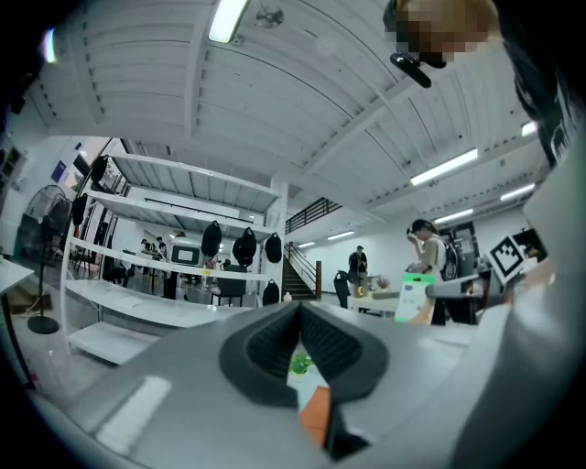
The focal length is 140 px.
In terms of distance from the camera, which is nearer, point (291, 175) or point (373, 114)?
point (373, 114)

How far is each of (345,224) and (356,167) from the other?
2873mm

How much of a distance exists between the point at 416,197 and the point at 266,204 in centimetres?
367.7

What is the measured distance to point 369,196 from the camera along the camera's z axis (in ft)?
10.08

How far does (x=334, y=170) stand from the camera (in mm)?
2396

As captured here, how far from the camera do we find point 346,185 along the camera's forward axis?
9.114 feet

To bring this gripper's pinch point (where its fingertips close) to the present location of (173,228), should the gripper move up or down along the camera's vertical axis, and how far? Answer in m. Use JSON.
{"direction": "up", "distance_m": 0.108}

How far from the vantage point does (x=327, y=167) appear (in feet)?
7.60

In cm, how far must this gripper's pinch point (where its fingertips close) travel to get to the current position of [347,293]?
201.3

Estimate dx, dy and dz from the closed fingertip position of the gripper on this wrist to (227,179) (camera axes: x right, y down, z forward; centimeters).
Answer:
(-64.0, -55.2, 103.6)

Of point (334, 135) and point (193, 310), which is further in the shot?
point (334, 135)

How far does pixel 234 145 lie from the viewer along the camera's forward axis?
179.7 cm

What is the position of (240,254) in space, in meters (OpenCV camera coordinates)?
(-0.437, 0.163, 1.027)

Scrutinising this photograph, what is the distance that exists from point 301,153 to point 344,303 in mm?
2349

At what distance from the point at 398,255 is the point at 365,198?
2015 millimetres

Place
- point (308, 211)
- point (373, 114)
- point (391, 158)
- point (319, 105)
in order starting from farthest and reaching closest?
point (308, 211)
point (391, 158)
point (319, 105)
point (373, 114)

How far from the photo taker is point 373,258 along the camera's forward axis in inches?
162.61

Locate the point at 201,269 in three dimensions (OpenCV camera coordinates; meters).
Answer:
(-0.697, 0.269, 0.889)

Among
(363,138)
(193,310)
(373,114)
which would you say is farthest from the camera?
(363,138)

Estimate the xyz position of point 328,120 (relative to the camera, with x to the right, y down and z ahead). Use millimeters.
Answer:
(410, -1465, 1479)

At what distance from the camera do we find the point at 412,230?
4.422 feet

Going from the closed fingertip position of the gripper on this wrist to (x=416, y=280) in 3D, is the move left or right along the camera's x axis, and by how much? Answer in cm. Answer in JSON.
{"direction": "right", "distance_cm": 24.4}

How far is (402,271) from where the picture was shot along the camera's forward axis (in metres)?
3.31

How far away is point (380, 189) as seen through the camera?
2758 mm

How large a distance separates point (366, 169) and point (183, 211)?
274.2cm

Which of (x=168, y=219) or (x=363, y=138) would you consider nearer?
(x=168, y=219)

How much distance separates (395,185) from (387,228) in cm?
179.5
